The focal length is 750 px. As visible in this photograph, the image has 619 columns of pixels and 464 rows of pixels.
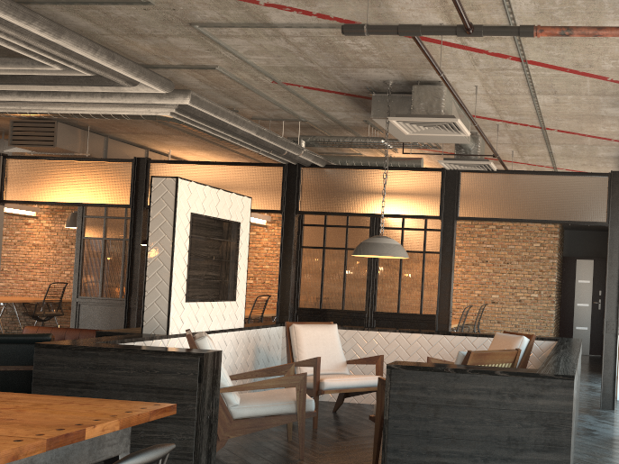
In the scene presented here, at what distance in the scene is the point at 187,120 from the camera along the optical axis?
7456mm

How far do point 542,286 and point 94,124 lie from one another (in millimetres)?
7487

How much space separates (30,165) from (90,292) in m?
1.93

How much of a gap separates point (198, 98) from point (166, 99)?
24 centimetres

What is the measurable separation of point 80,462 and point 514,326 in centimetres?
1112

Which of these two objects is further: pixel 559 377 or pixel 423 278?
pixel 423 278

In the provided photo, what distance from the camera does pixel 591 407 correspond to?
26.4 feet

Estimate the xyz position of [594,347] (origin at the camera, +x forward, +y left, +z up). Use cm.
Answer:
(1479, -588, -241)

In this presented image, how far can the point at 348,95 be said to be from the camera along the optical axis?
739cm

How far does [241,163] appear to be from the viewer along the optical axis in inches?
385

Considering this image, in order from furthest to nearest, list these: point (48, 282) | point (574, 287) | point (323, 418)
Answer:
point (48, 282), point (574, 287), point (323, 418)

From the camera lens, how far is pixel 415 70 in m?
6.28

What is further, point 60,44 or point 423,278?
point 423,278

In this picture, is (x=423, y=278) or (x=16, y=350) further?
(x=423, y=278)

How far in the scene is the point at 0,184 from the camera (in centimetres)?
1094

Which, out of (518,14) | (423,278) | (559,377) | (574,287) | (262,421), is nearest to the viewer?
(559,377)

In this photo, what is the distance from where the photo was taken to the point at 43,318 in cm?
1638

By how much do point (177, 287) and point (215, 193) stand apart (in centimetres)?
101

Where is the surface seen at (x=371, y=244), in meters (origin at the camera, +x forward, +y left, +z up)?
(6.45, -0.53, -0.11)

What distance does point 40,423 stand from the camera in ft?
9.46

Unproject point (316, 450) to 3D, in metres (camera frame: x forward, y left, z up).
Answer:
(5.93, -0.07, -1.70)

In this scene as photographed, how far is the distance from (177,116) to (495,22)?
132 inches

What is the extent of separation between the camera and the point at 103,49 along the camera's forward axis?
5.50m
